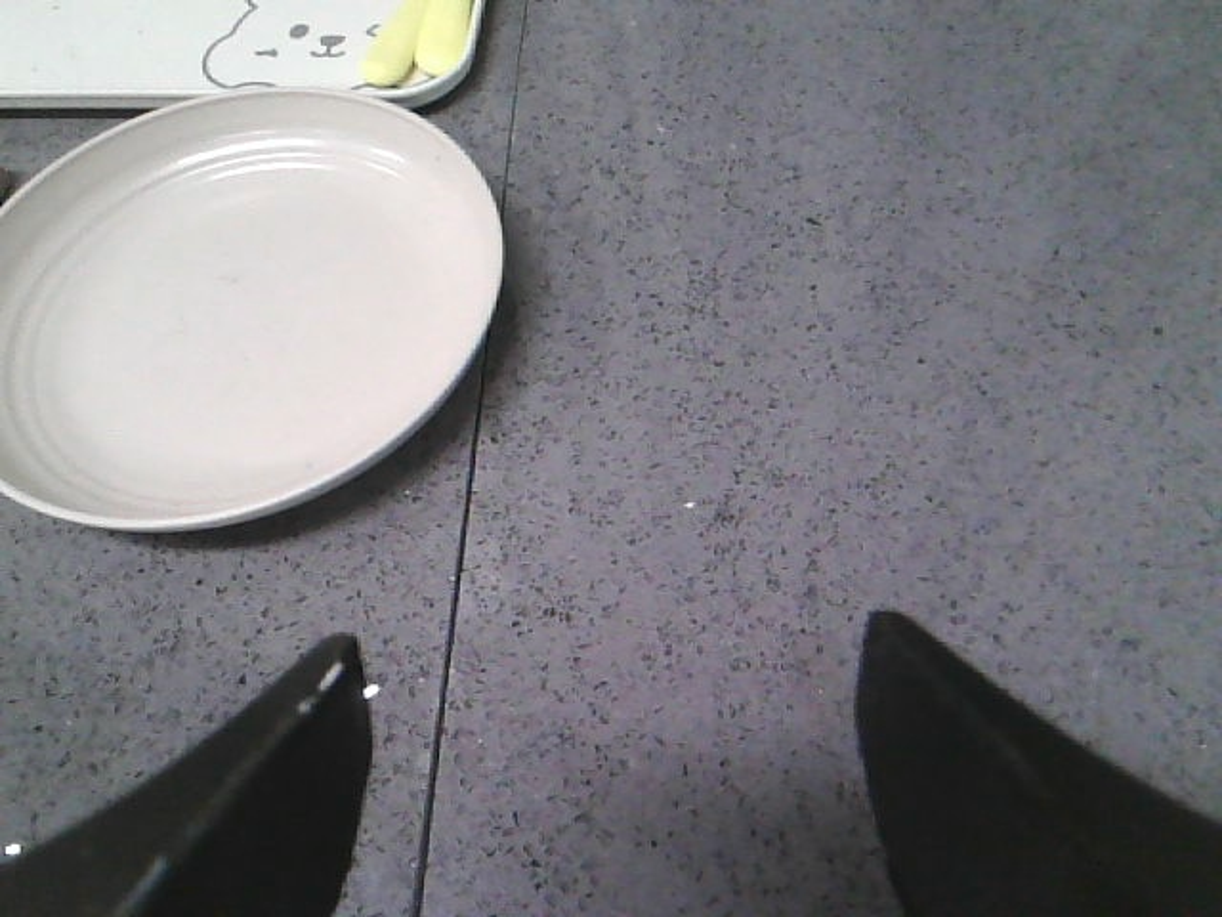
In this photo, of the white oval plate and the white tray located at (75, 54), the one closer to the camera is the white oval plate.
